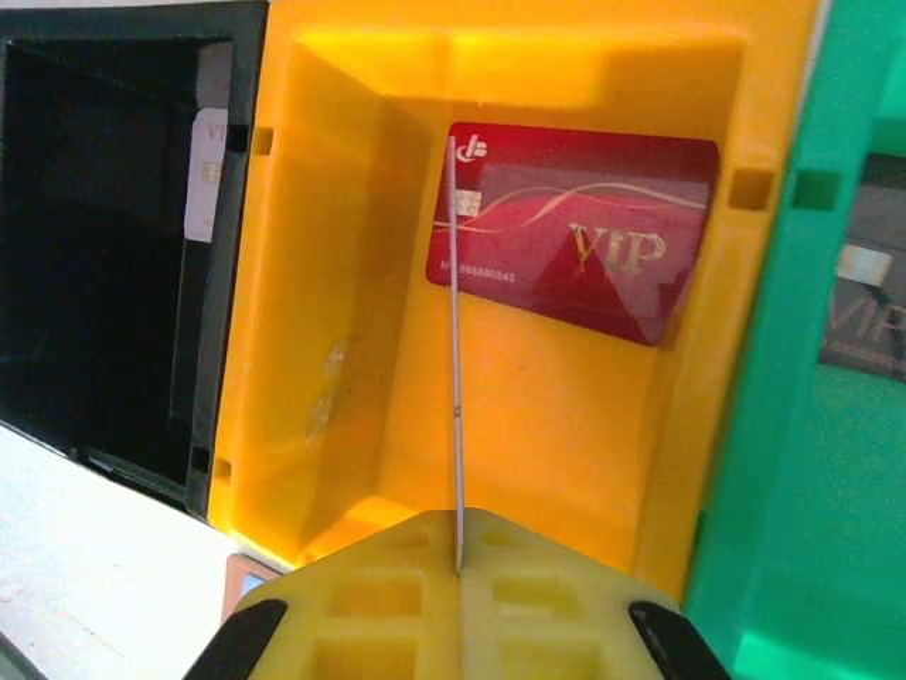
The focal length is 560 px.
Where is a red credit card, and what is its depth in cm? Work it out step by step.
Position in the image: (581, 223)
Opposite edges: (571, 322), (585, 132)
Size in the image = sqrt((585 - 571)^2 + (322 - 132)^2) = 191 px
Physical size: about 6.0 cm
Depth = focal length * physical size / size in the image = 560 * 6.0 / 191 = 17.6 cm
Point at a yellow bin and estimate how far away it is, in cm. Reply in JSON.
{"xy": [592, 425], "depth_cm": 18.6}
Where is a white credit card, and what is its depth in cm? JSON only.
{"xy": [208, 128], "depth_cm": 23.6}
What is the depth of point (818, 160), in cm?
9.3
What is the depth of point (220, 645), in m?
0.056
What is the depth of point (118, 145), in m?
0.215
